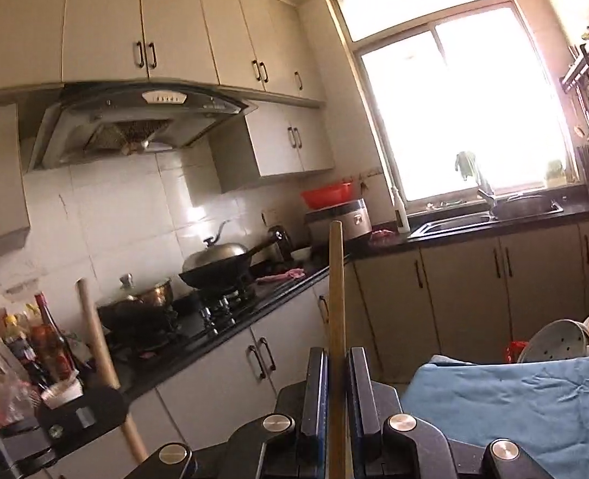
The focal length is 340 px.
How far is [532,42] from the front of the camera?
1277mm

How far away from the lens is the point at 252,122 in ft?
5.278

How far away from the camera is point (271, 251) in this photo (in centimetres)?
189.7

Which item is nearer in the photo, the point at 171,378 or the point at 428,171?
the point at 171,378

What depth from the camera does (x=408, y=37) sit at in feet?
5.818

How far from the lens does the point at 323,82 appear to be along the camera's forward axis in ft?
6.827

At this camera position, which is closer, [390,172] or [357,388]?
[357,388]

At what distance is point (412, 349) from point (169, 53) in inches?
70.11

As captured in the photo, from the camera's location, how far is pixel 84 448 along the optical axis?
1.803 ft

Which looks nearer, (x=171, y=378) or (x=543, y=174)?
(x=171, y=378)

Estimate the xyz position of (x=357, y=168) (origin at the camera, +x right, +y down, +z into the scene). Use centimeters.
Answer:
(40.0, -46.3, 209.3)

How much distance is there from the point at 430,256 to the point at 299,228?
3.108ft

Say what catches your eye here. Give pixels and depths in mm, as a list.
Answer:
- upright wooden chopstick (337, 297): 132 mm
- metal steamer lid (557, 341): 626 mm
- blue cloth (582, 428): 241 mm

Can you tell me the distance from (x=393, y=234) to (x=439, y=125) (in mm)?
758

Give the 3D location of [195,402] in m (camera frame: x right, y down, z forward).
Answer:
(-0.289, 0.447, 0.832)

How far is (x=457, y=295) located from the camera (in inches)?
53.17

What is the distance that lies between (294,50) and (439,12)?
955mm

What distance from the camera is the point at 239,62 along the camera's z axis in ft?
4.848
